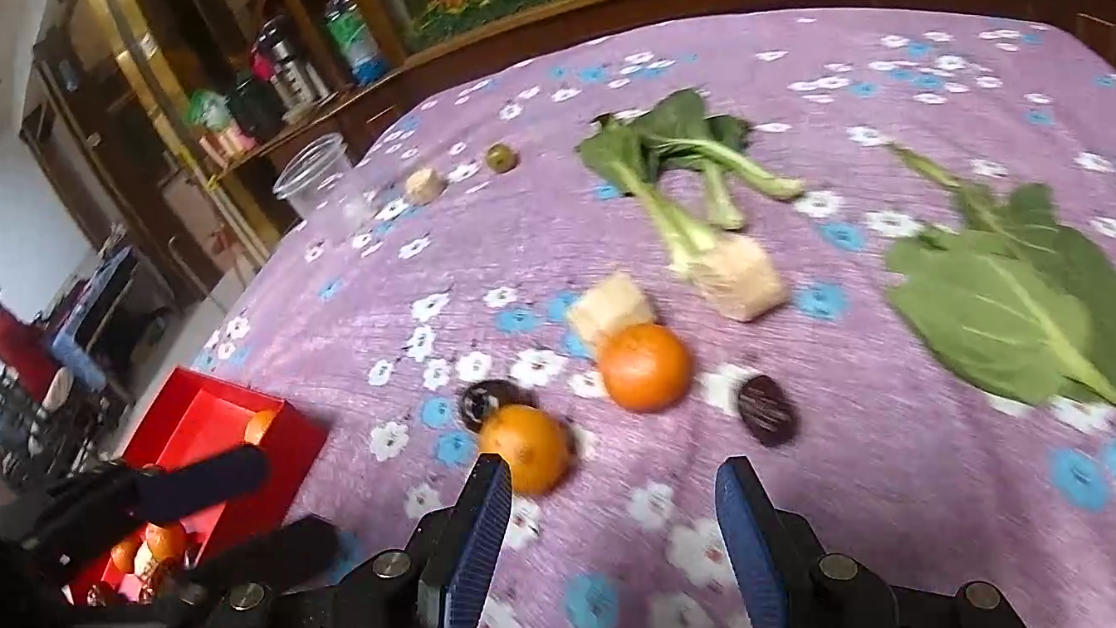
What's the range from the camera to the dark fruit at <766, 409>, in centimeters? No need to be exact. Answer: 17 centimeters
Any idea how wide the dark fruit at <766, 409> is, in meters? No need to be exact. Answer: 0.02 meters
